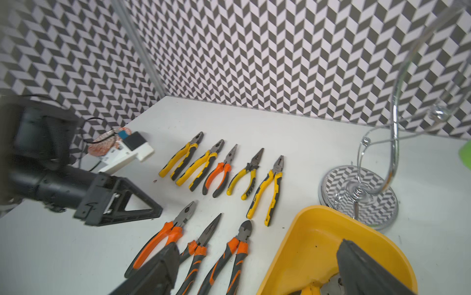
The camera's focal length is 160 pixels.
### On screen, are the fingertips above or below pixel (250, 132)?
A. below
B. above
A

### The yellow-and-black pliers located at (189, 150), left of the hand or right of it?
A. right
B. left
B

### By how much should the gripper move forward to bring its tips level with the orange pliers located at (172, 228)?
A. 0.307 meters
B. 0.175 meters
B

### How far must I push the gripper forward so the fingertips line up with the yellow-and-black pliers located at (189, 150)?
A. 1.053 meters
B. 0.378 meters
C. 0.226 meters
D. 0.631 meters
B

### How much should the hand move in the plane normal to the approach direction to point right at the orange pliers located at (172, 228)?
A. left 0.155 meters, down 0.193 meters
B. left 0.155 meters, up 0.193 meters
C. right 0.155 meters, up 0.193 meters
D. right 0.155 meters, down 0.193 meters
A

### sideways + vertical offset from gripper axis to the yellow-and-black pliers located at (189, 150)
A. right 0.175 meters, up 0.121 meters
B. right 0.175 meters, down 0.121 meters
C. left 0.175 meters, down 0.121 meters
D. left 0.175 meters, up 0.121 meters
C

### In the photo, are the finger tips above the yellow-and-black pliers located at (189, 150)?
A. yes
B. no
B

